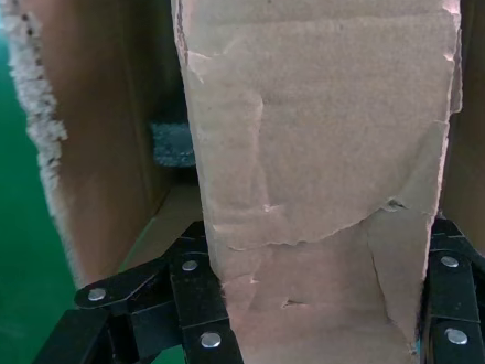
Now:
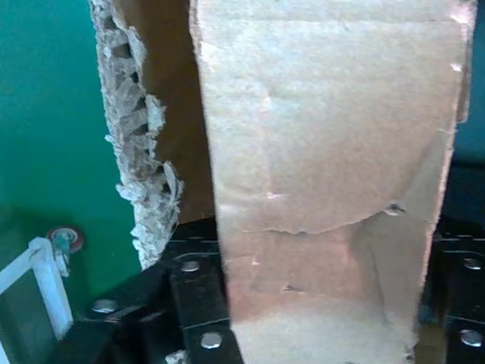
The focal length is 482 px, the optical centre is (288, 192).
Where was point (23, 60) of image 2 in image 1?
out of view
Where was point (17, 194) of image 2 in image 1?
out of view
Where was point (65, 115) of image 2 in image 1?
out of view
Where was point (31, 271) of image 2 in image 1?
out of view
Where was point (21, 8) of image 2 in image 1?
out of view
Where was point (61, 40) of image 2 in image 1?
out of view
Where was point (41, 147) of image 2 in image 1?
out of view
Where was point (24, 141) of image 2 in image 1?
out of view
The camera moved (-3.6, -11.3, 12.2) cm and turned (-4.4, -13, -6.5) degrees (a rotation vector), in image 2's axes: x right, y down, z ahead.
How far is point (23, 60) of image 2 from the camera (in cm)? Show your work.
In image 1: out of view, so can't triangulate
Estimated depth ≈ 95.9 cm
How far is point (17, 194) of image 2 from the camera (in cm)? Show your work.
In image 1: out of view, so can't triangulate
Estimated depth ≈ 119.6 cm
